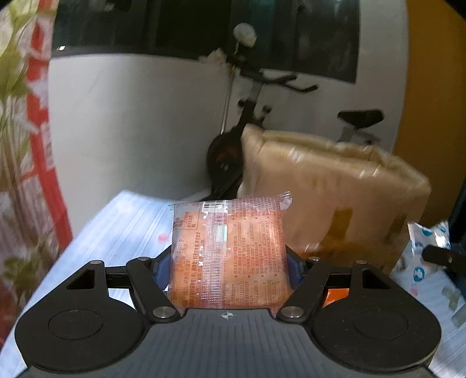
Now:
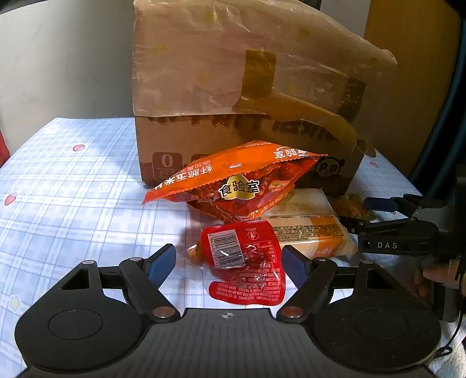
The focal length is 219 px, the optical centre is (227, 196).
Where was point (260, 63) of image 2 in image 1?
[340, 218]
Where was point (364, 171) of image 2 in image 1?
hidden
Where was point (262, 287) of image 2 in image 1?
hidden
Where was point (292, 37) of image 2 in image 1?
[363, 198]
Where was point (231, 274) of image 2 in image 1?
hidden
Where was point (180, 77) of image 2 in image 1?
[285, 226]
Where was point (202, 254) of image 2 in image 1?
hidden
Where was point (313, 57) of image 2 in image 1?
[373, 209]
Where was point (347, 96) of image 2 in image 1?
[390, 229]
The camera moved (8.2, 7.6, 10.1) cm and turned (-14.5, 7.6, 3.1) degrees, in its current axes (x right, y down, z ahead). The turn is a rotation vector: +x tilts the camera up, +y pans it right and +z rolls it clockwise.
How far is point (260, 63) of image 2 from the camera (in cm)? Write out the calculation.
In image 1: (340, 218)
Lens distortion: too large to triangulate
Depth by eye ~ 17.3 cm
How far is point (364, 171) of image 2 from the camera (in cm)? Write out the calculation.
In image 1: hidden, so can't triangulate
Depth by eye ~ 38.0 cm
